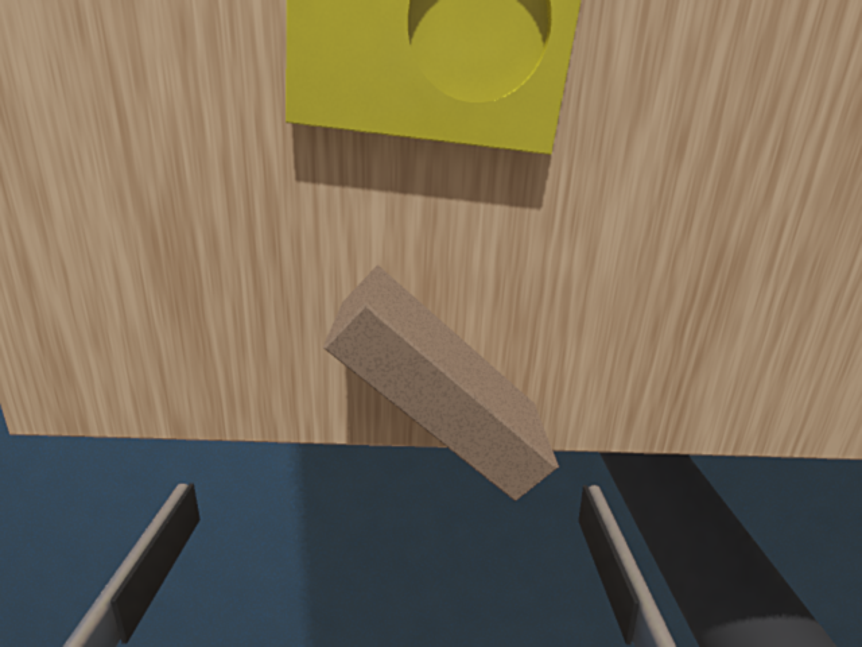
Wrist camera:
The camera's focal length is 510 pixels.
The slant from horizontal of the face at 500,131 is 0 degrees.
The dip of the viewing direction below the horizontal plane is 68 degrees.
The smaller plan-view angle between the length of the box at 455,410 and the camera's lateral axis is 43 degrees.
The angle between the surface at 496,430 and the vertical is 90 degrees.
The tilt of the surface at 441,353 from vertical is 0 degrees.
